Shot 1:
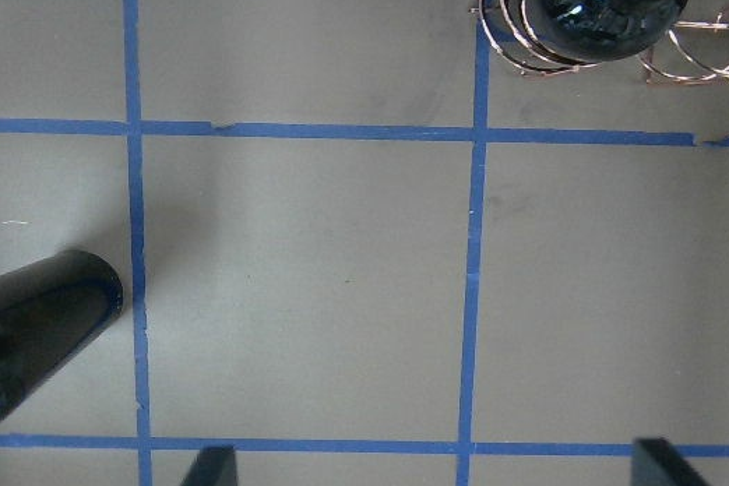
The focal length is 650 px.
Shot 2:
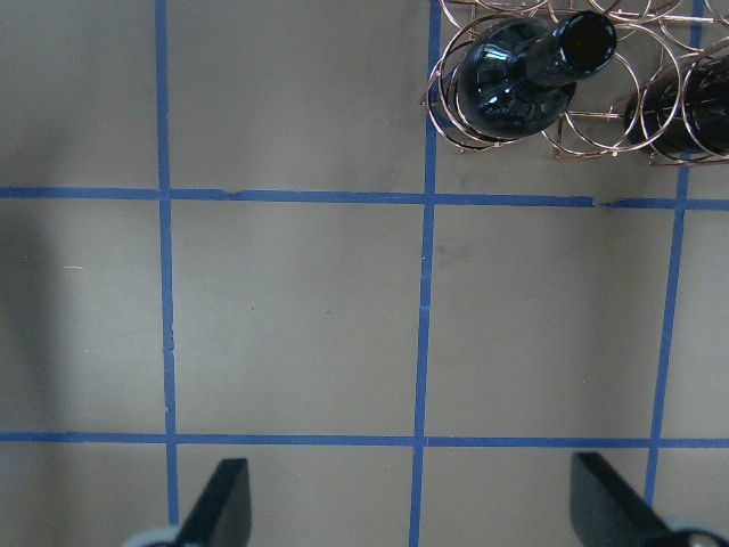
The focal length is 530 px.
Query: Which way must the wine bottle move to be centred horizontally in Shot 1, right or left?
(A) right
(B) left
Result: A
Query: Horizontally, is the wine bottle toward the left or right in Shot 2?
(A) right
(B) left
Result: A
